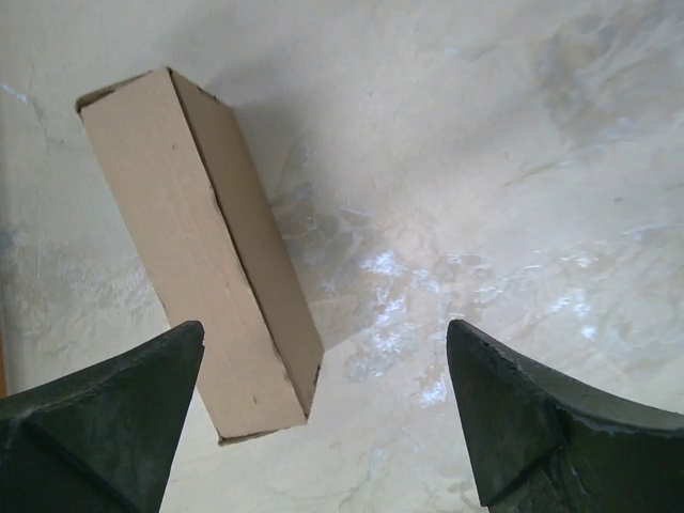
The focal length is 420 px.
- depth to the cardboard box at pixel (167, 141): 18.6 centimeters
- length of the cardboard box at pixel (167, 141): 17.7 centimeters
